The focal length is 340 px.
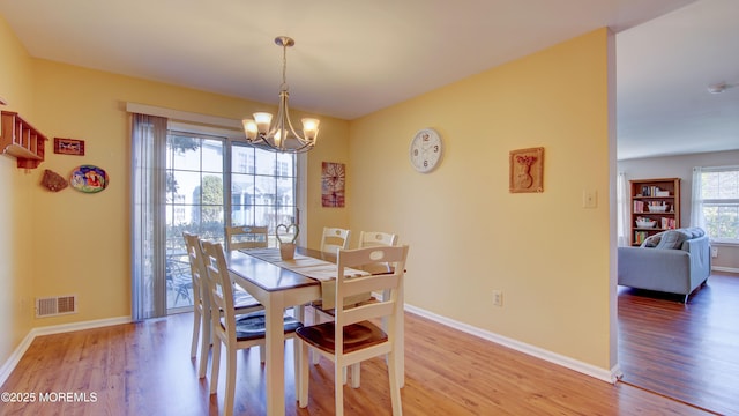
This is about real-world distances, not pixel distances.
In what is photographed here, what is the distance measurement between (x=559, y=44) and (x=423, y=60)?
3.37 feet

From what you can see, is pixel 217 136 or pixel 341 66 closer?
pixel 341 66

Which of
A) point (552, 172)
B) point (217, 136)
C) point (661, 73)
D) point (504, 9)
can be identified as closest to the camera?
point (504, 9)

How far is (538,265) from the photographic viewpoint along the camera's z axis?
268 cm

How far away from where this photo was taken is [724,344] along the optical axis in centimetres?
290

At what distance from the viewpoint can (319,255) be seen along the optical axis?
8.60 feet

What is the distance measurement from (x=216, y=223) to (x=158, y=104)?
4.39 feet

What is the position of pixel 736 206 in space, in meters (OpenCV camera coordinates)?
(7.26, -0.03, 6.70)

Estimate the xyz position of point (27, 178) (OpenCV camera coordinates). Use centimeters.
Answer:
(-283, -24, 279)

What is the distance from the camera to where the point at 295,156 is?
4383mm

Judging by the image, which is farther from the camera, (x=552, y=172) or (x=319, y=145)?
(x=319, y=145)

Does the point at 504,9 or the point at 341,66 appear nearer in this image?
the point at 504,9

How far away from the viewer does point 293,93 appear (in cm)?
369

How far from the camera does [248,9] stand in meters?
2.15

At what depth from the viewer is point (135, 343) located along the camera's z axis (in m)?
2.80

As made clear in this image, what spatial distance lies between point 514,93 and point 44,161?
406 cm

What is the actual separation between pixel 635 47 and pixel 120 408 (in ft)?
14.1

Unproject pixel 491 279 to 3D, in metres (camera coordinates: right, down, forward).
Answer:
(1.08, 0.63, 3.00)

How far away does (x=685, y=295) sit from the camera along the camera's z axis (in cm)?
422

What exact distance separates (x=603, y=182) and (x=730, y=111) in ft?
11.8

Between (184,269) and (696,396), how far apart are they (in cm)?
433

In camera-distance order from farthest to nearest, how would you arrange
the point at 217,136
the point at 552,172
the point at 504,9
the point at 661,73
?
the point at 217,136 → the point at 661,73 → the point at 552,172 → the point at 504,9

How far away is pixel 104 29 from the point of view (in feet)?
7.89
